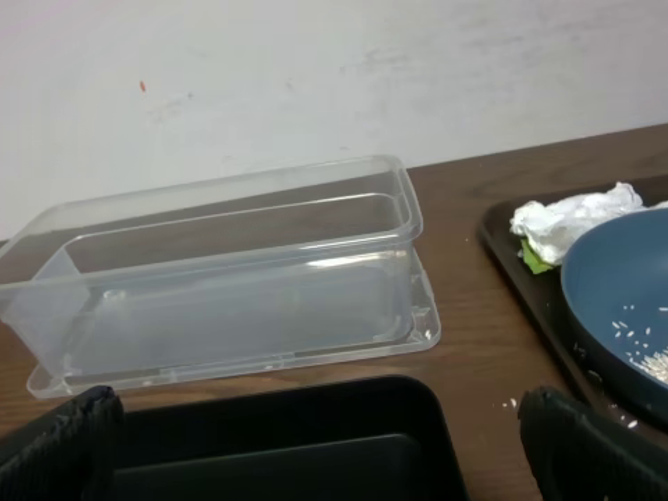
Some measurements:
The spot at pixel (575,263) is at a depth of 31 centimetres.
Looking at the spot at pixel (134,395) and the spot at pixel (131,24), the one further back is the spot at pixel (131,24).
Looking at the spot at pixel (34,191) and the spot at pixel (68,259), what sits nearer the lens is the spot at pixel (68,259).
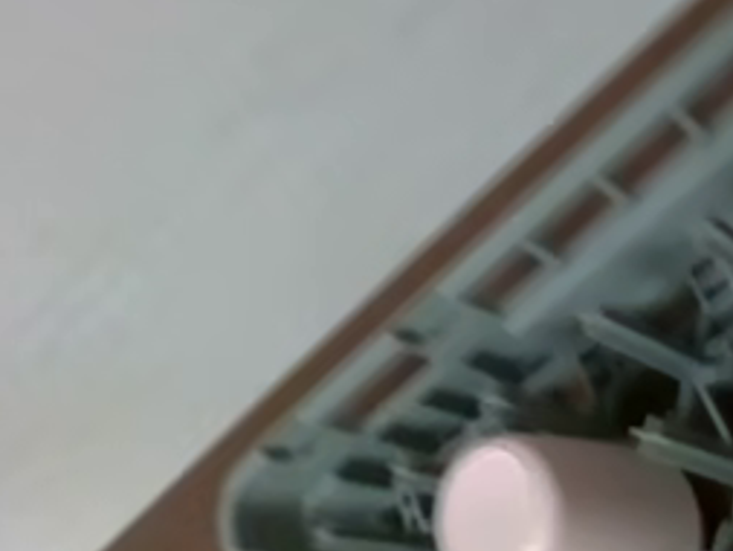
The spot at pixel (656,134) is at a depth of 35 centimetres.
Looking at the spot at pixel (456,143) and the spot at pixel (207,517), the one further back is the spot at pixel (207,517).
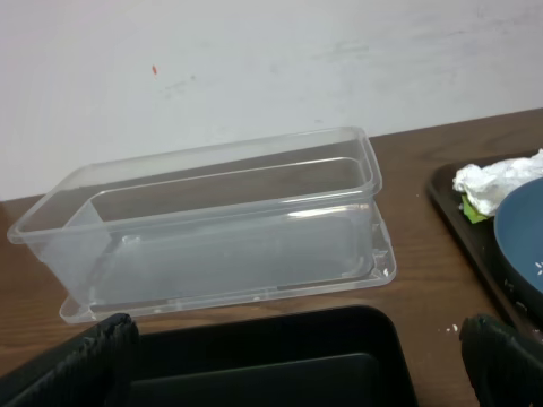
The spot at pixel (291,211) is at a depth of 28 centimetres.
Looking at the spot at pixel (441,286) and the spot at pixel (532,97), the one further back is the spot at pixel (532,97).
